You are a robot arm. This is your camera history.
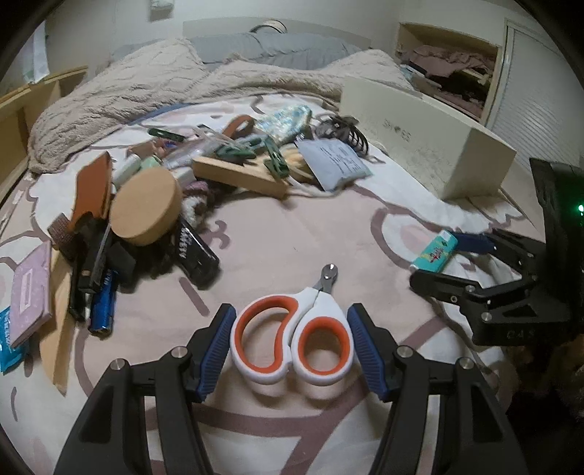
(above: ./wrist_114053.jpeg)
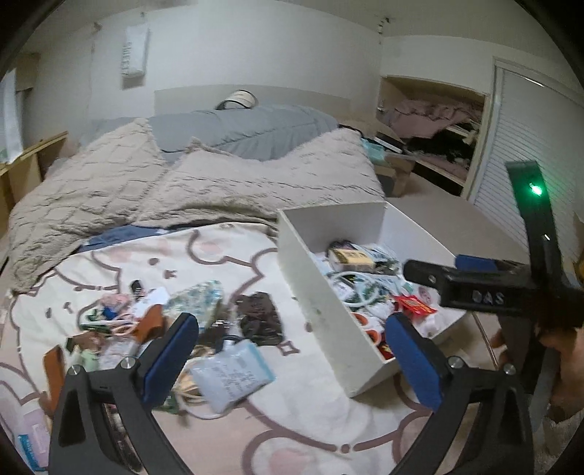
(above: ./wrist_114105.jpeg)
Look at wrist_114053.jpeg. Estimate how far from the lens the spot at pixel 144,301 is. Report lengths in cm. 13.5
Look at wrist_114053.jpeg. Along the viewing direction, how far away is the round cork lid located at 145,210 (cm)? 14.0
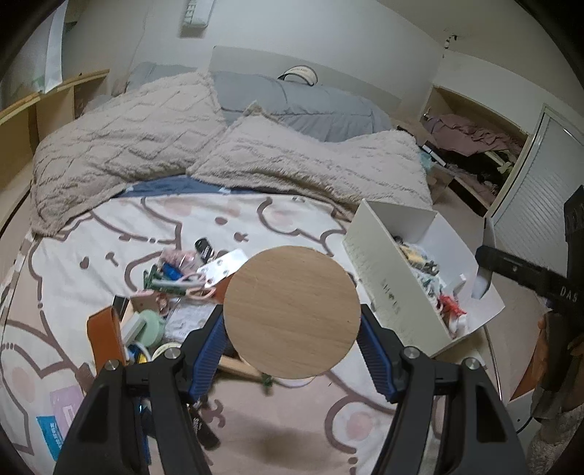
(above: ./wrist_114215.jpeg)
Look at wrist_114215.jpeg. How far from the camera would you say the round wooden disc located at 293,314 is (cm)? 10.0
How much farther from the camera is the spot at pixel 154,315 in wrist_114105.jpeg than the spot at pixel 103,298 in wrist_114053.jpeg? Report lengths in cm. 14.2
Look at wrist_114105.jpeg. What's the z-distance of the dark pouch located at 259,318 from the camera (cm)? 29.7
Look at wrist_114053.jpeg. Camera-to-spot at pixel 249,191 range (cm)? 22.3
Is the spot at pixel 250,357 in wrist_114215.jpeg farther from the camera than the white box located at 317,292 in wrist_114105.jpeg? Nope
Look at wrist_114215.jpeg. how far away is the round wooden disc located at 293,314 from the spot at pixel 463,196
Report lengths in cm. 145.8
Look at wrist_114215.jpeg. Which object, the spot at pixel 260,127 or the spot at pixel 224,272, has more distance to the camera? spot at pixel 260,127
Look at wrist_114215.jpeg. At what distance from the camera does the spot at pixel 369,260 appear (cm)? 39.5
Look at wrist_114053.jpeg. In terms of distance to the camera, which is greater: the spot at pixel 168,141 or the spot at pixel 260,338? spot at pixel 168,141
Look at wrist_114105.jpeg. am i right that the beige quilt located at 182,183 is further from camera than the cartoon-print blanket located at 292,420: Yep
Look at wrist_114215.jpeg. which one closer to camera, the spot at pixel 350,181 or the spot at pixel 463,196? spot at pixel 350,181
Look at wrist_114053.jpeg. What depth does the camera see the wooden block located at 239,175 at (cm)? 20.2
